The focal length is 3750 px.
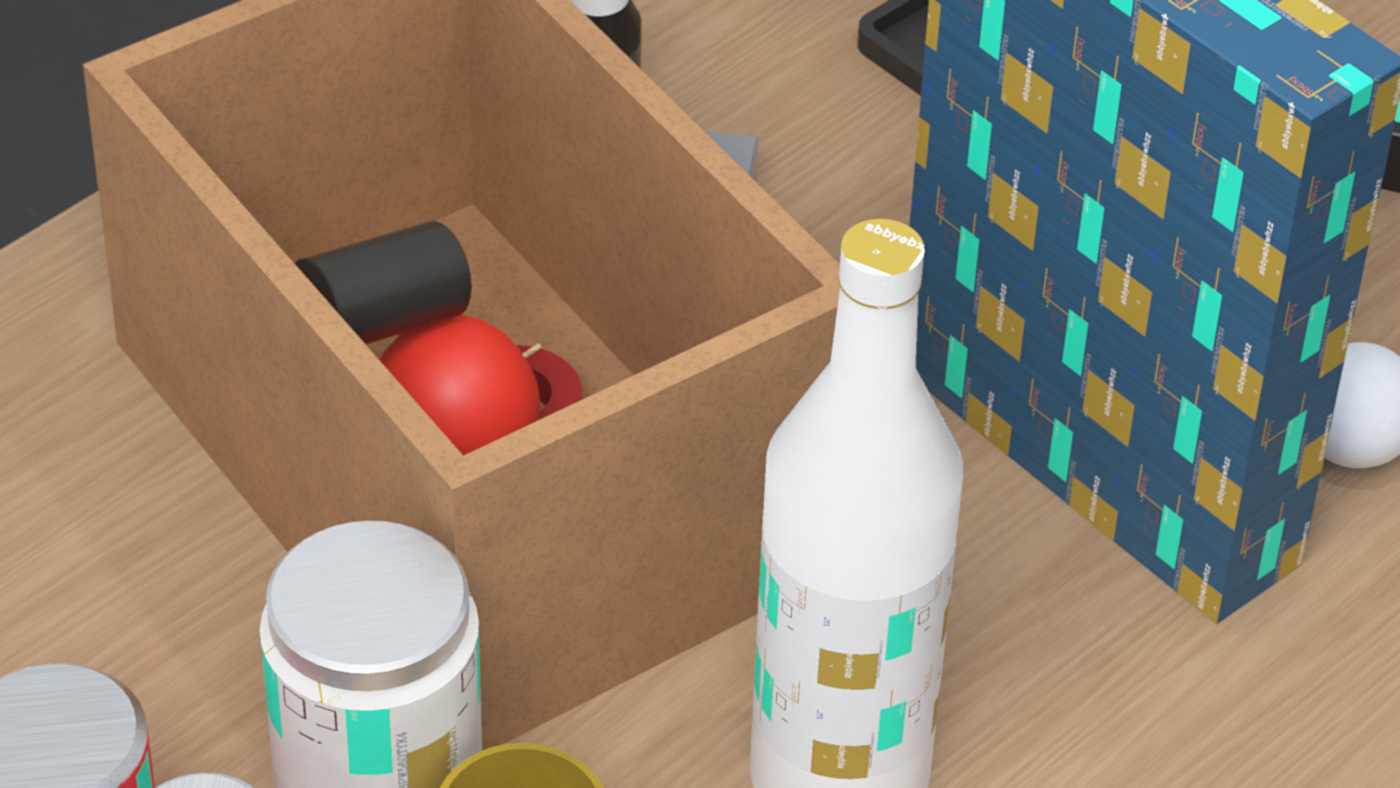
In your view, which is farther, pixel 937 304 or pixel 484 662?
pixel 937 304

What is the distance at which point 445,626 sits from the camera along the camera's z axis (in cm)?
143.8

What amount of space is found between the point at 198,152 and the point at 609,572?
0.952 feet

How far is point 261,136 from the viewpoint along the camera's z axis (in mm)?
1692

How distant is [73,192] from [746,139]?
4.838 feet

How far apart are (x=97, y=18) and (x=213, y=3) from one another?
4.08 inches

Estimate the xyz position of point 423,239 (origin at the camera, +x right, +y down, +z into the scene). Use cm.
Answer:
(-11.8, -6.6, 160.4)

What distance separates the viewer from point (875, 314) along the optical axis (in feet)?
4.477

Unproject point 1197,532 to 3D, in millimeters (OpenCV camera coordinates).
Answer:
(214, 60, 1613)

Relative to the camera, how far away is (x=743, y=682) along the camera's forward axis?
1606 millimetres

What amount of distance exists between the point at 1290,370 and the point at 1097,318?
0.096 meters

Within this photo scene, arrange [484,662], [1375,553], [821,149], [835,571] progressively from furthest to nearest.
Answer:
[821,149], [1375,553], [484,662], [835,571]

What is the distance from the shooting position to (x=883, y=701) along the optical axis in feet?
4.881

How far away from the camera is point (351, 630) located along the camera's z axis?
1.435m

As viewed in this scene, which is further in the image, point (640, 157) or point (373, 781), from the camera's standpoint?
point (640, 157)

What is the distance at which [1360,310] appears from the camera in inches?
69.93

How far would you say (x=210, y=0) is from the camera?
335.2 cm
